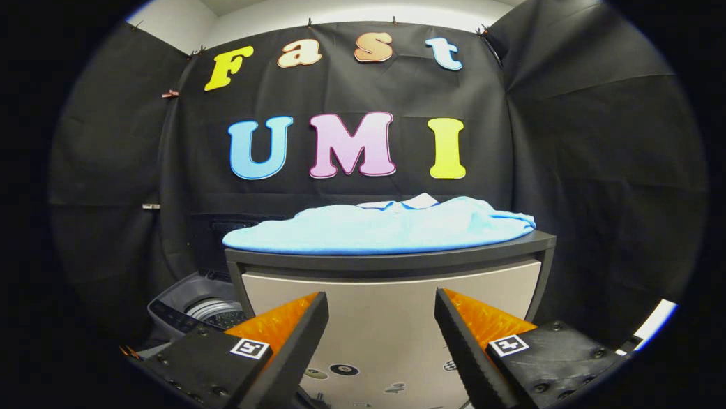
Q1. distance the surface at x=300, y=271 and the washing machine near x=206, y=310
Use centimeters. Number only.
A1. 57.1

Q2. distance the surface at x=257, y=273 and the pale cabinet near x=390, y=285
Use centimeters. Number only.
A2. 15.3

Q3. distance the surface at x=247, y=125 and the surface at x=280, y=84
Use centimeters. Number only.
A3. 27.7

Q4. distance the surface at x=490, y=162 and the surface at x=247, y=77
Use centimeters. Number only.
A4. 128.5

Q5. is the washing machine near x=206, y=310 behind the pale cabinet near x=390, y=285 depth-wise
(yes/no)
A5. Yes

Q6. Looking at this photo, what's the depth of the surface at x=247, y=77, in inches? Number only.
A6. 35.0

